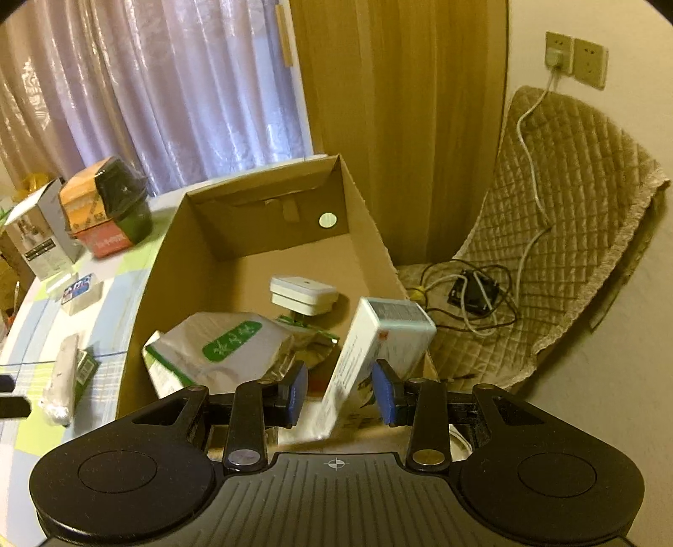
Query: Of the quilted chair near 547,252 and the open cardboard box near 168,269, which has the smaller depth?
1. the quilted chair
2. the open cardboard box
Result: 2. the open cardboard box
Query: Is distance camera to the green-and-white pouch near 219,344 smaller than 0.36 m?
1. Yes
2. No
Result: 1. Yes
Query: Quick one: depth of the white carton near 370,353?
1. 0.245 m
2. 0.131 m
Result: 2. 0.131 m
